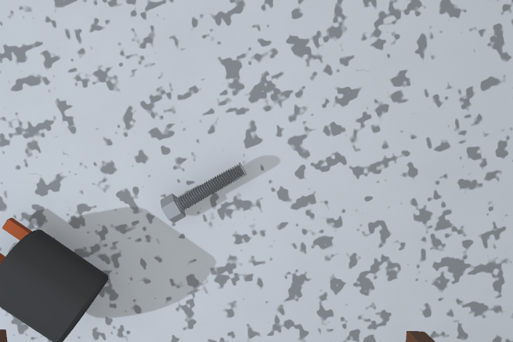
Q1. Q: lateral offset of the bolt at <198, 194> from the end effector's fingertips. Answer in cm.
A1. Around 1.2 cm to the left.

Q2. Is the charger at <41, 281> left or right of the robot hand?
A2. Left, no doubt.

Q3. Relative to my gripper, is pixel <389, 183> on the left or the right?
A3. Right, that's it.

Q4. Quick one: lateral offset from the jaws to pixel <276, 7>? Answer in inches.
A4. It comes to 1.1 in to the right.

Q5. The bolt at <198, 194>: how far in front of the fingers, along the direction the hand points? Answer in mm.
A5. That'd be 115 mm.

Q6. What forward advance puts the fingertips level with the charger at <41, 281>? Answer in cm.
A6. 8.8 cm forward.

